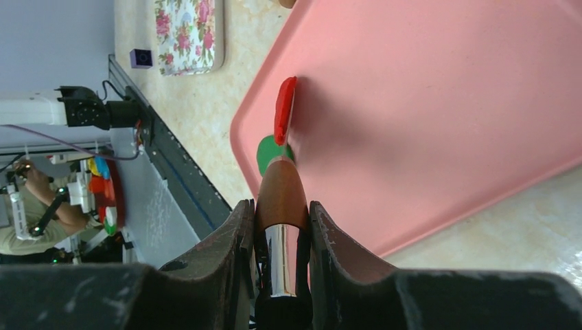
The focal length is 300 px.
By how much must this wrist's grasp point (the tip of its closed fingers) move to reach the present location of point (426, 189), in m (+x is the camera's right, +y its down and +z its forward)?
(0.099, -0.005, 0.059)

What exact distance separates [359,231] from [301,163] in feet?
0.290

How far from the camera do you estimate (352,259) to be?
0.079 meters

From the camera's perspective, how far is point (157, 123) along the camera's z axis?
2.039 feet

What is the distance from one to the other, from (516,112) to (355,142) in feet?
0.366

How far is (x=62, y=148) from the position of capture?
0.907m

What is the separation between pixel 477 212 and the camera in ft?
0.600

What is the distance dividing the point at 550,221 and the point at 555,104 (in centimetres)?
6.3

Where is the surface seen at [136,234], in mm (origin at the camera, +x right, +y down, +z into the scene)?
(-467, 201, 887)

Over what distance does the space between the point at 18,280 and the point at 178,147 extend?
1.816 feet

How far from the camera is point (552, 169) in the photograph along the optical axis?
0.154 m

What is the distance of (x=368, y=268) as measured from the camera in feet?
0.233

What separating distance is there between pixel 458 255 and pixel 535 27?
141mm

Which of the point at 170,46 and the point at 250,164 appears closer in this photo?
the point at 250,164

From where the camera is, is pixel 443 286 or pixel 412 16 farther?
pixel 412 16

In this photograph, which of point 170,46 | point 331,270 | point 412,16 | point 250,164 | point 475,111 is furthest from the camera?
point 170,46

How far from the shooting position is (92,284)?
1.28 inches

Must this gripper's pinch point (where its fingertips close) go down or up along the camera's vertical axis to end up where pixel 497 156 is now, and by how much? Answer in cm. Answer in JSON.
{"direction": "up", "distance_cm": 2.7}

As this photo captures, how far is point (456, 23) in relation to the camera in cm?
18.0

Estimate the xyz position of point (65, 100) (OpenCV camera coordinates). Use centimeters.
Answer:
(-43.7, -13.0, 56.8)

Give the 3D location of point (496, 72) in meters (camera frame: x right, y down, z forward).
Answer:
(0.118, -0.054, 0.168)

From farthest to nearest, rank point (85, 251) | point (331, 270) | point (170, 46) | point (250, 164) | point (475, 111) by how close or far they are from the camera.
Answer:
point (85, 251) → point (170, 46) → point (250, 164) → point (475, 111) → point (331, 270)

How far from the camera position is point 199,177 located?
0.500m

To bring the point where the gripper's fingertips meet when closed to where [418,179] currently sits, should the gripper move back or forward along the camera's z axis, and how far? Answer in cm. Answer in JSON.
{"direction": "forward", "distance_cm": 6.3}

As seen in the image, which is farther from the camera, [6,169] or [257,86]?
[6,169]

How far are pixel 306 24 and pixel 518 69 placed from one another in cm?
17.4

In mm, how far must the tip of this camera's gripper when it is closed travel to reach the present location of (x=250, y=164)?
230
